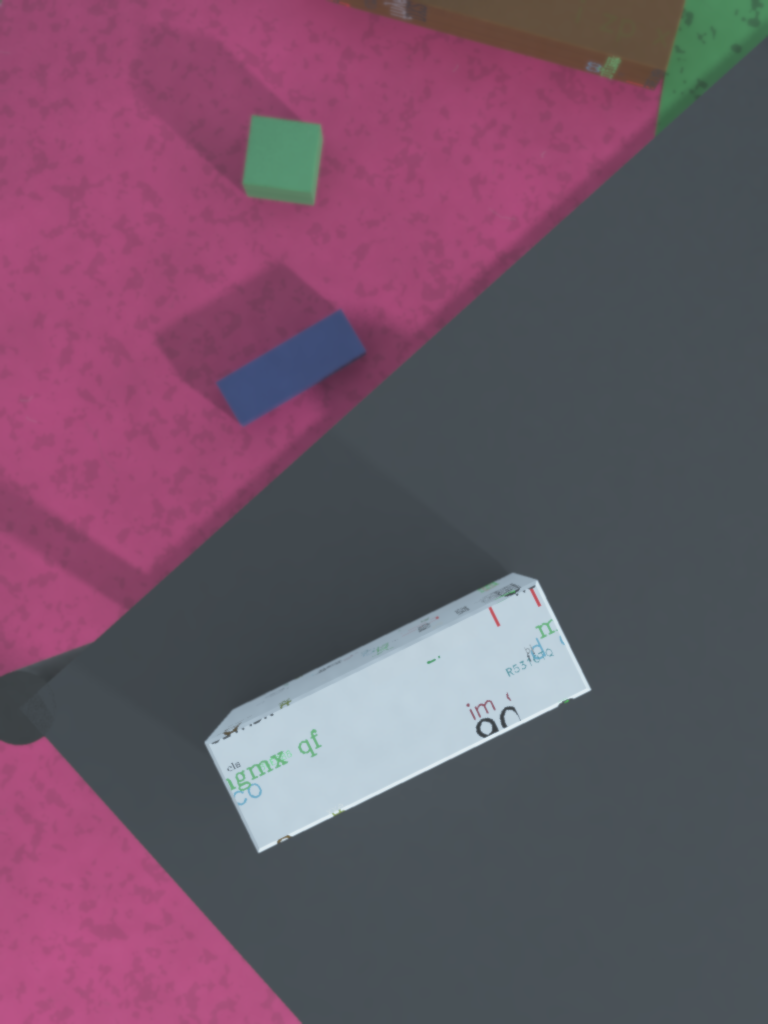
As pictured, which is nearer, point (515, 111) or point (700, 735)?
point (700, 735)

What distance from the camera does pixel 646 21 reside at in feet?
2.726

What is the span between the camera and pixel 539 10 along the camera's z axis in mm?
831

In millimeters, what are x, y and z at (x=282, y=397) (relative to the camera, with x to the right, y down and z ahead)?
(-50, -56, 848)

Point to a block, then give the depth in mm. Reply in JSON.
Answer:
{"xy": [282, 160], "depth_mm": 835}

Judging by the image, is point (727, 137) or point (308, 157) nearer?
point (727, 137)

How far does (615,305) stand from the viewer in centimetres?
46.2

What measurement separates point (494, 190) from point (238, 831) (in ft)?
1.600

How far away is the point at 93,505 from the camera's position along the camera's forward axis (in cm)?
86.7

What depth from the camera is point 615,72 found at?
856mm

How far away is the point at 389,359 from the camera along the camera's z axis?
86.8 cm

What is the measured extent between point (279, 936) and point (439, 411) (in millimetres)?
147

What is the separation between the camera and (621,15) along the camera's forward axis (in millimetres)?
831

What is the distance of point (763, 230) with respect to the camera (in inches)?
18.18

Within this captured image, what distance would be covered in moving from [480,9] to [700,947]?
518mm

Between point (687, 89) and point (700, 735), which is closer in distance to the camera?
point (700, 735)

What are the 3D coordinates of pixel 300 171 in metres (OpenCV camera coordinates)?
(-0.041, -0.165, 0.835)

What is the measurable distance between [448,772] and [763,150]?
18.7 cm
